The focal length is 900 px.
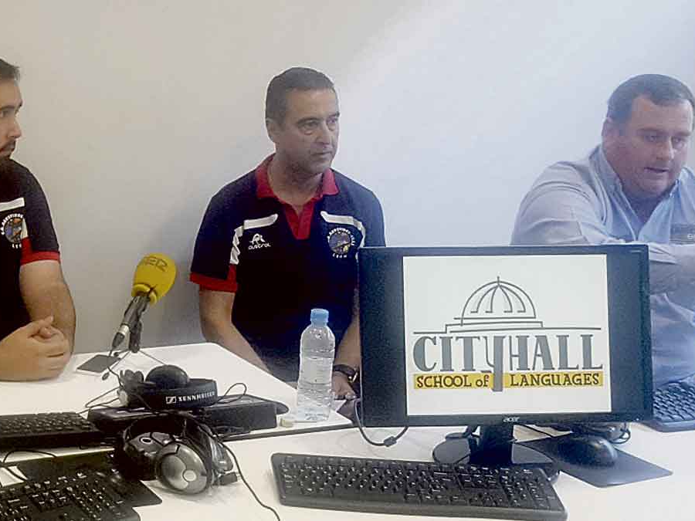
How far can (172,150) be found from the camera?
2949mm

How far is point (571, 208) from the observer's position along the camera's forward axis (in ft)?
7.65

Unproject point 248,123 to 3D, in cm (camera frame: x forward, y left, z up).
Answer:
(301, 33, 46)

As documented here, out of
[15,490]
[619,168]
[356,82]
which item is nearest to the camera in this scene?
[15,490]

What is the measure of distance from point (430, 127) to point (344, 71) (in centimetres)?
39

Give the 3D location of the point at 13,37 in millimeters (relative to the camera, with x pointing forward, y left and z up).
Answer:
(2714, 1008, 674)

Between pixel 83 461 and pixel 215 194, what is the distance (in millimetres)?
1468

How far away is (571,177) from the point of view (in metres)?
2.44

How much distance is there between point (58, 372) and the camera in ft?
6.90

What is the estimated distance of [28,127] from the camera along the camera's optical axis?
2.78 m

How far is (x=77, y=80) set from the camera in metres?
2.79

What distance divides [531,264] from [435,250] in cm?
18

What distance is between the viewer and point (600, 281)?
1620mm

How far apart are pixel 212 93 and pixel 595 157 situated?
49.2 inches

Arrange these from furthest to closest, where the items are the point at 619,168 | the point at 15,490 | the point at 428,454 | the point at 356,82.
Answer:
the point at 356,82 > the point at 619,168 > the point at 428,454 > the point at 15,490

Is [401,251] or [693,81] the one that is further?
[693,81]

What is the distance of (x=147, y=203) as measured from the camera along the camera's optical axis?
2.95 meters

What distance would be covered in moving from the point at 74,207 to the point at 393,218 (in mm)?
1114

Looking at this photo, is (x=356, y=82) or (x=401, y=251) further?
(x=356, y=82)

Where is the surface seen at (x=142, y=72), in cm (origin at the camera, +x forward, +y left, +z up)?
(286, 65, 60)

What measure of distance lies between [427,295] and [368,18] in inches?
69.0

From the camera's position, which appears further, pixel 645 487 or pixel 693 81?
pixel 693 81

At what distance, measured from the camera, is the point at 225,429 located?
5.75 feet
